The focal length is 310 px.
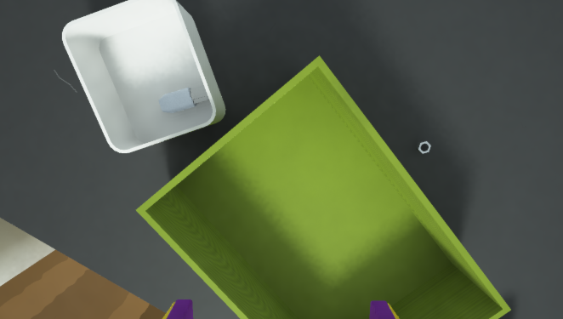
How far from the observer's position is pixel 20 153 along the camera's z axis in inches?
10.45

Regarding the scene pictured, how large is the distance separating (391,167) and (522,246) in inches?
7.26

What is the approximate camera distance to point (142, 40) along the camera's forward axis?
0.816ft

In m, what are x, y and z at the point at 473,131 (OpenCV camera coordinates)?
(0.166, -0.024, 0.269)

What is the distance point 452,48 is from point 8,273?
470mm

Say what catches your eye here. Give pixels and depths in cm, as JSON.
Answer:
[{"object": "plug", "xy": [183, 99], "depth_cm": 24.5}, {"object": "nut", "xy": [426, 148], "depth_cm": 26.9}, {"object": "tray", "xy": [142, 70], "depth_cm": 25.2}, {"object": "bin", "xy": [321, 232], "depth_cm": 27.9}]

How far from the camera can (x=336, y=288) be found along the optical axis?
28.9 centimetres

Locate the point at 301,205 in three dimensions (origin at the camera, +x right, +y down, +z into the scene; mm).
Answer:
(18, 41, 275)

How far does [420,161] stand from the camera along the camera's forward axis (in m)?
0.27

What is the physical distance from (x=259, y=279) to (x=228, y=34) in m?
0.21

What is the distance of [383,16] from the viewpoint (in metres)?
0.25

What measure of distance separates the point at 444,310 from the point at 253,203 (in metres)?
0.18

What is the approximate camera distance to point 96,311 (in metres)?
0.66

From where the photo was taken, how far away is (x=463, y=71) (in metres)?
0.26

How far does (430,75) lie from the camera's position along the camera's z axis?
0.854 feet
